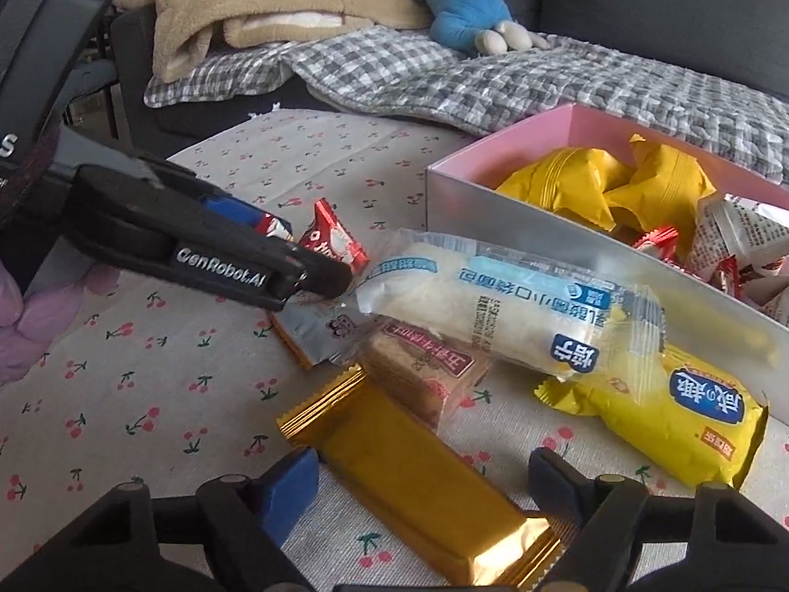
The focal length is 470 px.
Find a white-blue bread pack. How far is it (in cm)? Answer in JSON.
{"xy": [562, 321], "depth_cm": 15.9}
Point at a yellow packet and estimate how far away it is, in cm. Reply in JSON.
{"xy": [700, 424], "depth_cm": 14.9}
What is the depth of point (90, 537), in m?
0.07
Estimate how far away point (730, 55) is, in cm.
56.6
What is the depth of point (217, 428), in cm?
18.3
